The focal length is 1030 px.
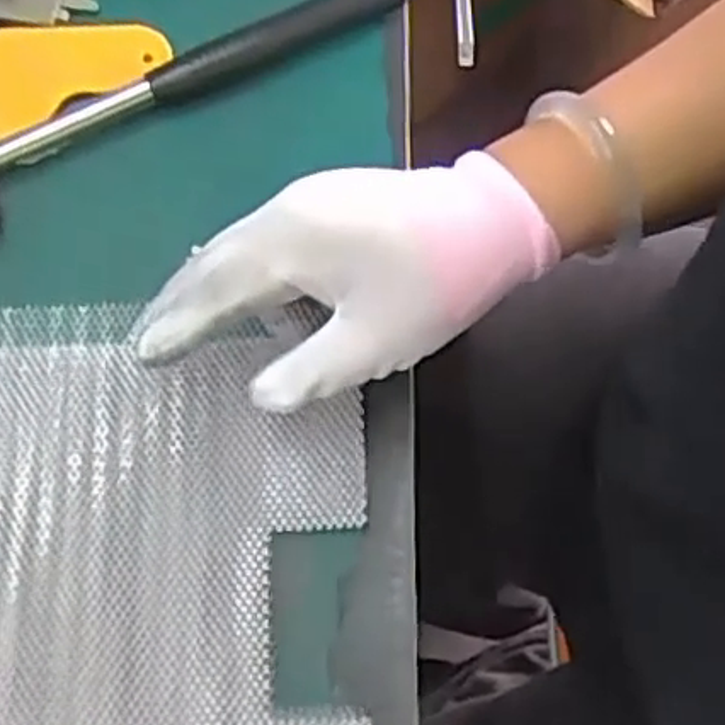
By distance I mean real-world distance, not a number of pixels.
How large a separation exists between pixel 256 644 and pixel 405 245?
17.3 cm

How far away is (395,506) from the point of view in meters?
0.44

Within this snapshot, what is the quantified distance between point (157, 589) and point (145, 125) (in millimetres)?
223

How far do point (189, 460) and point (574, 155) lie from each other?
20.1 cm

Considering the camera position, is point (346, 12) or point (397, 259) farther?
point (346, 12)

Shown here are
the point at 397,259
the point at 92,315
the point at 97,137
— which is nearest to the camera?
the point at 397,259

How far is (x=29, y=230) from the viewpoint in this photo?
52.7 cm

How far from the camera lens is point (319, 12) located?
19.95 inches

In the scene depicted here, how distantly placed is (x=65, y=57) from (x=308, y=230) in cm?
20.9

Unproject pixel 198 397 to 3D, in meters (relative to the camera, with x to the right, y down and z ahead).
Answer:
(-0.068, 0.015, 0.432)

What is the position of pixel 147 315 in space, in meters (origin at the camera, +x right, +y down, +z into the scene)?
(-0.089, -0.019, 0.430)

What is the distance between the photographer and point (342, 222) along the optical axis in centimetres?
39.9

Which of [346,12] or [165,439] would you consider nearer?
[165,439]

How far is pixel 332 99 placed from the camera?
0.53 m

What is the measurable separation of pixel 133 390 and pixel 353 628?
0.443ft

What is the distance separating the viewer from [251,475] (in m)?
0.43

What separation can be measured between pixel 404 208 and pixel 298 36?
0.475 feet

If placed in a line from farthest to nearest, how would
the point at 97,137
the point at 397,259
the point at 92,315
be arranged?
1. the point at 97,137
2. the point at 92,315
3. the point at 397,259

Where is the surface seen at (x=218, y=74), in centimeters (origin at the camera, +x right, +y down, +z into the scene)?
(-6.8, -13.6, 49.7)

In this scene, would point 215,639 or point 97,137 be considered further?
point 97,137

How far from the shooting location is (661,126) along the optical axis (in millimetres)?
414

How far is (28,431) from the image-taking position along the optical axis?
1.392 ft

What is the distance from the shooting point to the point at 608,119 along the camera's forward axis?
0.42m
